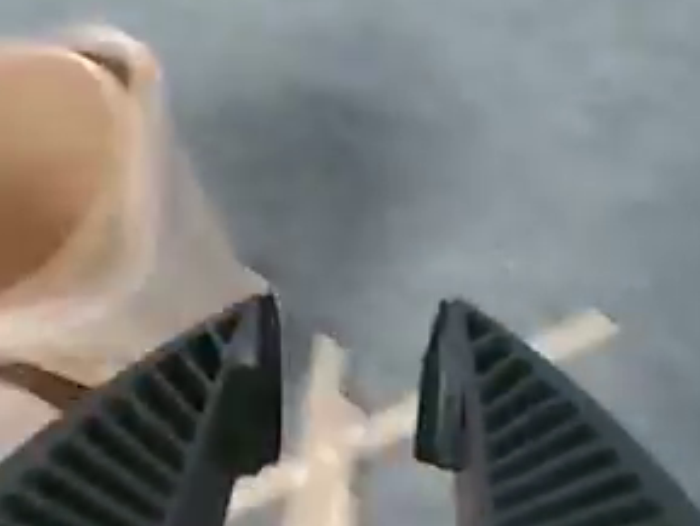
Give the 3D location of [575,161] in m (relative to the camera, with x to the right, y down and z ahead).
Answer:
(0.085, -0.038, 0.408)

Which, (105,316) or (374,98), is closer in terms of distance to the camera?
(105,316)

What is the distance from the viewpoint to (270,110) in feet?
1.445

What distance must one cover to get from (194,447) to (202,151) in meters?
0.337

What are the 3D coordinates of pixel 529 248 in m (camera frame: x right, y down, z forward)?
(0.065, -0.005, 0.397)

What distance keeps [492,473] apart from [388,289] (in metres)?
0.296

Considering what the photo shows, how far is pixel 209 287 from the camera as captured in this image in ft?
1.045

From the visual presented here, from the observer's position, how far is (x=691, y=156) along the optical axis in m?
0.400

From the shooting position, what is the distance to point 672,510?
0.098 meters

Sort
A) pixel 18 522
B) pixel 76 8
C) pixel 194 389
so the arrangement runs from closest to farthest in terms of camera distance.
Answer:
pixel 18 522
pixel 194 389
pixel 76 8

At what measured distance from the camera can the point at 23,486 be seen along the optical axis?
0.326 feet

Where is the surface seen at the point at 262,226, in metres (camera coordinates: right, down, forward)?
(-0.033, -0.014, 0.419)

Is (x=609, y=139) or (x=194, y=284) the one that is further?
(x=609, y=139)

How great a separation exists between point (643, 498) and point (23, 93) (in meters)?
0.226

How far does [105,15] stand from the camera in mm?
476

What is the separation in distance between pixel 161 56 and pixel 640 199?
20.8cm

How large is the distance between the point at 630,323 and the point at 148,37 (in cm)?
23.5

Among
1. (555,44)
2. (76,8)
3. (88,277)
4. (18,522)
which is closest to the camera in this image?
(18,522)

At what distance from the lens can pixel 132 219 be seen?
255 millimetres

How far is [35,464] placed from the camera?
4.02 inches

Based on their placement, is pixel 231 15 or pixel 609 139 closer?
pixel 609 139

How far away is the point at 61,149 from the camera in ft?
1.004

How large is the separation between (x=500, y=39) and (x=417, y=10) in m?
0.038
